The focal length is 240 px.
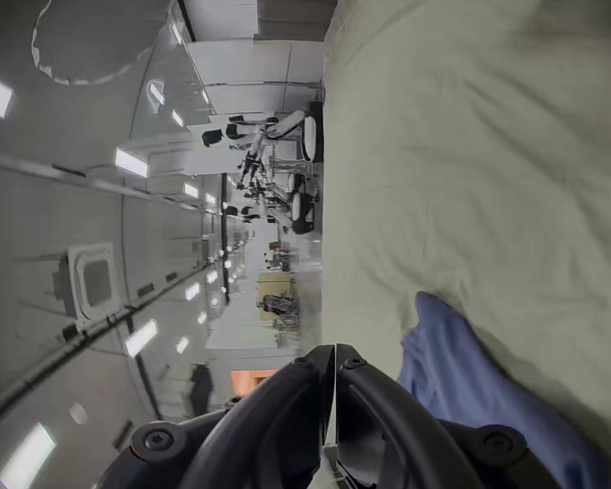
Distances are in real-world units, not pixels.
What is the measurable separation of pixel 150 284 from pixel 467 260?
29.181ft

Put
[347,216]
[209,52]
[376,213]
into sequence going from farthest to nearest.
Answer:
[209,52], [347,216], [376,213]

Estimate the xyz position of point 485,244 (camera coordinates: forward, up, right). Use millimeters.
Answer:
(187, 0, 176)

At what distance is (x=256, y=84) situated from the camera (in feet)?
9.971

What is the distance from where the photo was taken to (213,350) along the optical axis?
688.3cm

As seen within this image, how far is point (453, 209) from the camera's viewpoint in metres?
0.232

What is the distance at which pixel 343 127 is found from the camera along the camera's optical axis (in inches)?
24.32

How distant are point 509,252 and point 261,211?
3.981m

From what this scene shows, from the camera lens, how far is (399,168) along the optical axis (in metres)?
0.348

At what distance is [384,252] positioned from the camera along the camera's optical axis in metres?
0.421

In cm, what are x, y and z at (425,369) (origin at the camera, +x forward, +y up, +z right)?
(28.3, -18.4, 17.0)

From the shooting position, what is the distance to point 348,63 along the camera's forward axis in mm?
511

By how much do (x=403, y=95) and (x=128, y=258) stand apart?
7.825m

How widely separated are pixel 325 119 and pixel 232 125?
1.836m

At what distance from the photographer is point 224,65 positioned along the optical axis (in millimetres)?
2439

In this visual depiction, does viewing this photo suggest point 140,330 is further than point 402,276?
Yes

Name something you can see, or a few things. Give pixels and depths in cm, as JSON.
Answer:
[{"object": "blue shirt", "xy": [472, 391], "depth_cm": 18.3}]
